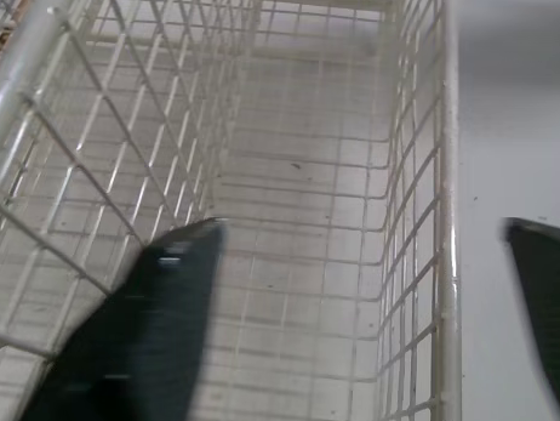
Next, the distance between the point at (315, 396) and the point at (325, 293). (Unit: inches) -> My estimate is 1.9 in.
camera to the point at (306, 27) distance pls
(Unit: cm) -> I'd say 31.1 cm.
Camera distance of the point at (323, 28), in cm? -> Looks like 31.1 cm.
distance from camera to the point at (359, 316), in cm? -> Approximately 22.8 cm.
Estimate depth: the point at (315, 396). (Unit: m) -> Roughly 0.213 m.
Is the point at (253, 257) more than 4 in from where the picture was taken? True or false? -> True
